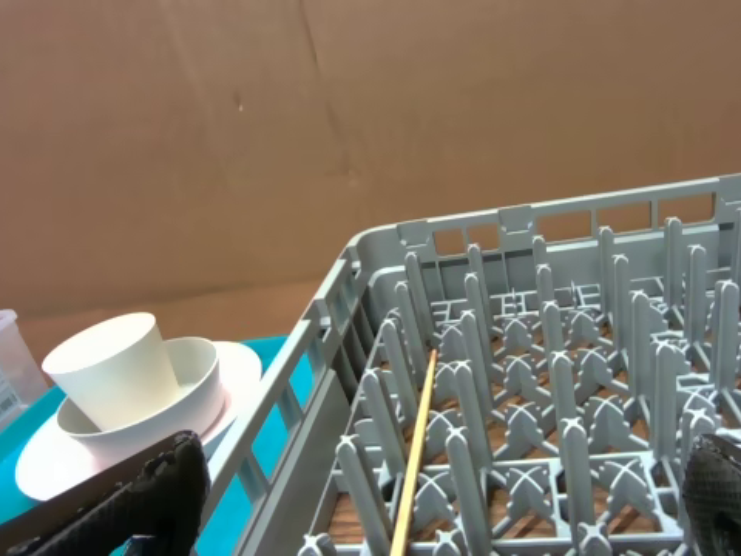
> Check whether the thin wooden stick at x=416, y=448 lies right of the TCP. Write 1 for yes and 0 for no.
0
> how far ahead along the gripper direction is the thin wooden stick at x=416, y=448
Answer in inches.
6.5 in
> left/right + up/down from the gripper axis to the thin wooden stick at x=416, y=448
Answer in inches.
0.7 in left, 6.1 in down
